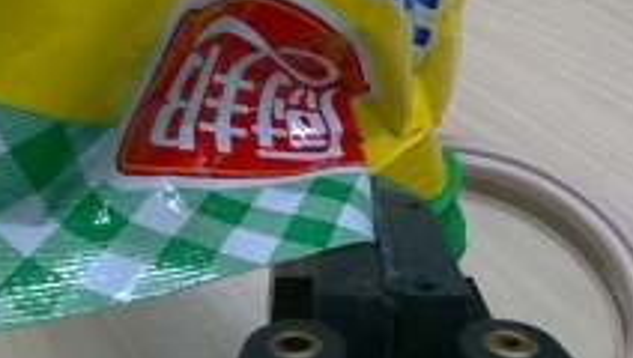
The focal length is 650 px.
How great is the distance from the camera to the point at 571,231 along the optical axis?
14.2 cm

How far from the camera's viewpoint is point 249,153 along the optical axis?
0.10 meters

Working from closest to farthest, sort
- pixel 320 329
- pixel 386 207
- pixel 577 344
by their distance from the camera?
pixel 320 329, pixel 386 207, pixel 577 344

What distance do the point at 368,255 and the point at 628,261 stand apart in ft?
0.24

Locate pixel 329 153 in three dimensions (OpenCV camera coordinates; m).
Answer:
(0.002, -0.004, 0.103)

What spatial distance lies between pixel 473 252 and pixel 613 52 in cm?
18.4

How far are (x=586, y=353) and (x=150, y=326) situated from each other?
151 millimetres

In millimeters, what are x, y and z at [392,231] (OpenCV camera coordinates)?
(11, 8, 93)

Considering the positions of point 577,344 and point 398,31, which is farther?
point 577,344

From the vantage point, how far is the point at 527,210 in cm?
15.0

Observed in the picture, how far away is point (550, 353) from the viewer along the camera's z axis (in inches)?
2.76

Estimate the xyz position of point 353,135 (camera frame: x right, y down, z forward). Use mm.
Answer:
(6, -7, 108)

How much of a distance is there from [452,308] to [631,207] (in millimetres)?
234

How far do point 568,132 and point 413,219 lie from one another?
0.24m

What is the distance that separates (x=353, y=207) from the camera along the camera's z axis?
0.316 ft

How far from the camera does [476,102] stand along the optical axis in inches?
12.61

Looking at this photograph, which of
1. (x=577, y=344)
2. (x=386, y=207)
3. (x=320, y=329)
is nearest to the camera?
(x=320, y=329)

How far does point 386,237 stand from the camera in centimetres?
9.1

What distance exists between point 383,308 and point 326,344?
0.40 inches

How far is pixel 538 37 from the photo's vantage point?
369 mm

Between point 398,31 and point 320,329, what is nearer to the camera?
point 320,329

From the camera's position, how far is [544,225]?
148 millimetres
